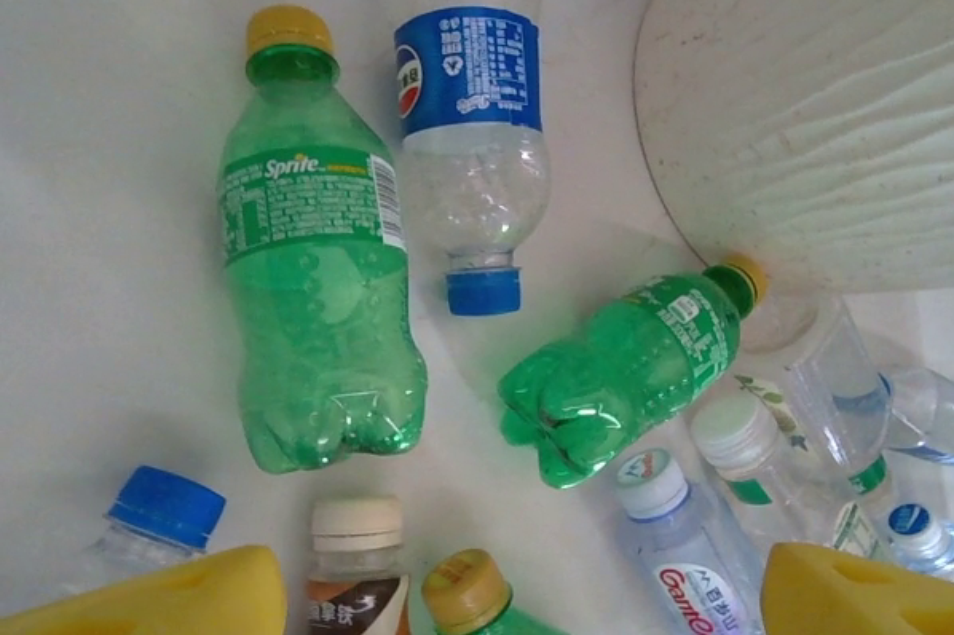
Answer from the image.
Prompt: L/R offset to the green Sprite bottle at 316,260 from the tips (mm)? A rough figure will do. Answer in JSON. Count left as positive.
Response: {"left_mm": 62}

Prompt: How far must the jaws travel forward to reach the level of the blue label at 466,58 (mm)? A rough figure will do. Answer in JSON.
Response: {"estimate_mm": 179}

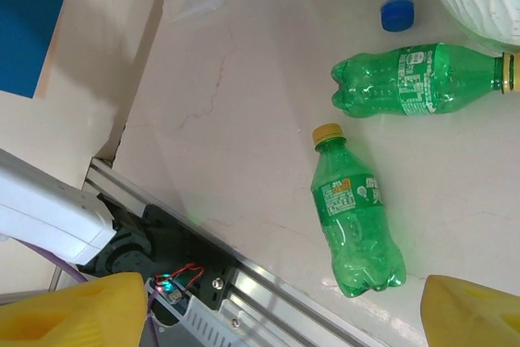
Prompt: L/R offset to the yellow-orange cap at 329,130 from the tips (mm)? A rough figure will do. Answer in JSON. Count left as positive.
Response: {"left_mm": -45}

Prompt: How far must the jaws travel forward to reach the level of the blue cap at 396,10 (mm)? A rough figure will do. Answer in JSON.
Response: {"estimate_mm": 303}

